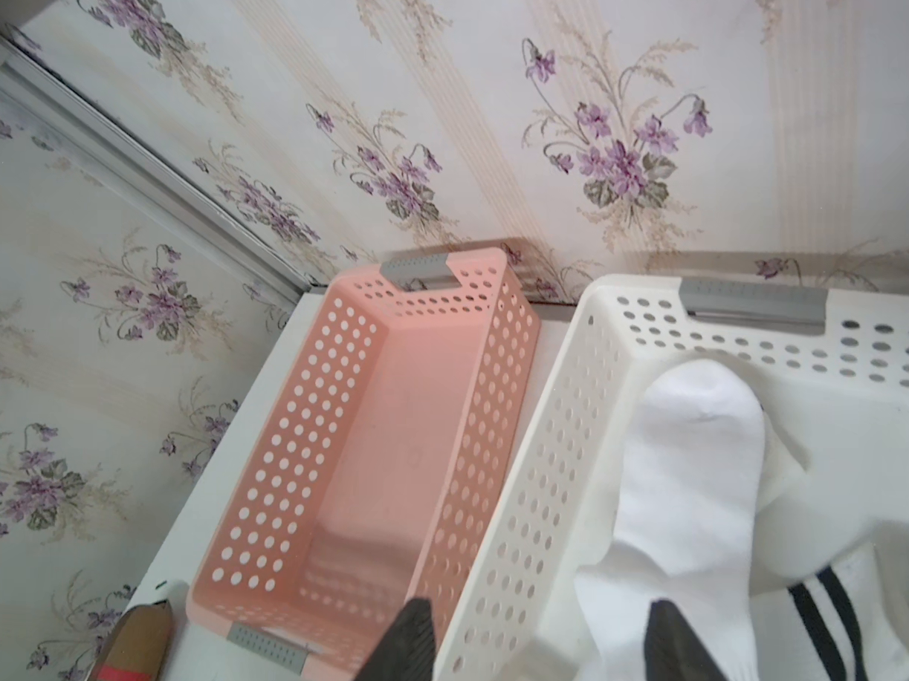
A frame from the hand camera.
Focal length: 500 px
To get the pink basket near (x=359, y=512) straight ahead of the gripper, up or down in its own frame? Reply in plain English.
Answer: To aim directly at the pink basket near (x=359, y=512), the end effector must shift, in its own frame, down.
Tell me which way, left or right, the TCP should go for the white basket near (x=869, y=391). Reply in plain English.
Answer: The lateral correction needed for the white basket near (x=869, y=391) is to the right.
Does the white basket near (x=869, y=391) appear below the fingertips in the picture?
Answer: No.
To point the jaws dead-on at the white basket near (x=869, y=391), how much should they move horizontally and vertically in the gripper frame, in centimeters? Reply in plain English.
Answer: The alignment correction needed for the white basket near (x=869, y=391) in the gripper's own frame is 20.3 cm right and 7.1 cm down.
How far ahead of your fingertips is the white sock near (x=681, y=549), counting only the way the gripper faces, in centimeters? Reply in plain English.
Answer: Along the gripper's pointing direction, the white sock near (x=681, y=549) lies ahead of the fingertips by 13.4 cm.
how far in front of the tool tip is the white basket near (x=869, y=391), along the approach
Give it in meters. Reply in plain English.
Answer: The approach depth from the fingertips to the white basket near (x=869, y=391) is about 0.197 m.
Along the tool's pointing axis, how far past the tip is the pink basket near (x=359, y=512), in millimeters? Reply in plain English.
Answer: The along-axis distance from the fingertips to the pink basket near (x=359, y=512) works out to 275 mm.
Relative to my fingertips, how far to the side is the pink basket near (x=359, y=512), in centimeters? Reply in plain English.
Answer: To be in line with the pink basket near (x=359, y=512), the fingertips should slide 15.6 cm left.
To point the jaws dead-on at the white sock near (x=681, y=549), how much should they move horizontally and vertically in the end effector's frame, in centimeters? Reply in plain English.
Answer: Aligning the claw with the white sock near (x=681, y=549) in gripper coordinates takes 8.1 cm right and 12.6 cm down.
